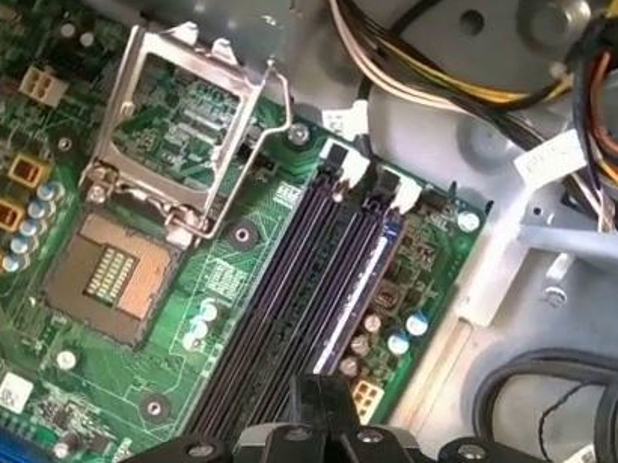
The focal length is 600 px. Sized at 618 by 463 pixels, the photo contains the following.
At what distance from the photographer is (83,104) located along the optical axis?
21.8 centimetres

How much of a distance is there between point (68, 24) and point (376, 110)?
0.117 meters

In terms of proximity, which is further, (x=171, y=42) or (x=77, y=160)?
(x=77, y=160)

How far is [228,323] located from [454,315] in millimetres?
90

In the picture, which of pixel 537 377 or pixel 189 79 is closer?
pixel 189 79

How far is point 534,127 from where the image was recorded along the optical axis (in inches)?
9.31

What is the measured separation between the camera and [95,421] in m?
0.225

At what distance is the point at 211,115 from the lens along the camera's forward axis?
0.221 m

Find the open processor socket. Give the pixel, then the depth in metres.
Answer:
[115,270], 0.221 metres

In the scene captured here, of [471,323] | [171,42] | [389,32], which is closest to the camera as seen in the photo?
[171,42]

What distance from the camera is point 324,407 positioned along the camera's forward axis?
0.461ft

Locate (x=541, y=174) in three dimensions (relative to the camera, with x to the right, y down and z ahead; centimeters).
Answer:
(7.9, -2.0, 20.7)

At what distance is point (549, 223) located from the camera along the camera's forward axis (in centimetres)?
23.5

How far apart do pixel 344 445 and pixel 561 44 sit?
191 millimetres

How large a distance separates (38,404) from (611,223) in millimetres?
216

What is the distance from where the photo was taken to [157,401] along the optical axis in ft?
0.740

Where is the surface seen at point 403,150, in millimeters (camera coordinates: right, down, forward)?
(37, -32, 235)

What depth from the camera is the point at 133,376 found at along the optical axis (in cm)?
22.5
